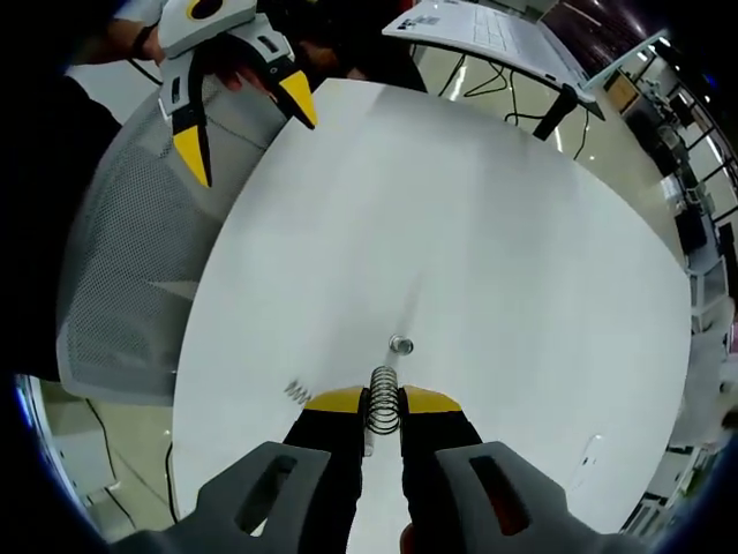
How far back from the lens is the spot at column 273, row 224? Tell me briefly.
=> Somewhere near 248 millimeters.
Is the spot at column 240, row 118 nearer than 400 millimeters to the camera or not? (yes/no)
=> Yes
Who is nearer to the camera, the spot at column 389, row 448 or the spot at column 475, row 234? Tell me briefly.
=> Looks like the spot at column 389, row 448.
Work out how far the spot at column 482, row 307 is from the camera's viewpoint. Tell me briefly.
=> Depth: 234 millimeters.
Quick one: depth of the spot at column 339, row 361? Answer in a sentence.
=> It's 220 millimeters away.
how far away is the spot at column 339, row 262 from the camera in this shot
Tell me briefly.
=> About 240 millimeters.
